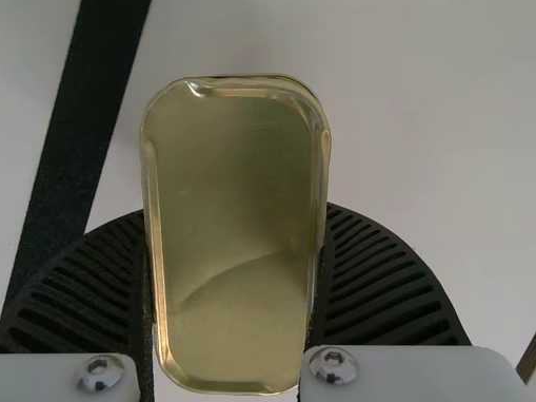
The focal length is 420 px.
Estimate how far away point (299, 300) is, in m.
0.109
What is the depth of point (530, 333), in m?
0.278
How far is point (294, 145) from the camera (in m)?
0.100
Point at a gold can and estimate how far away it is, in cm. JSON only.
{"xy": [236, 147], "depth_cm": 10.0}
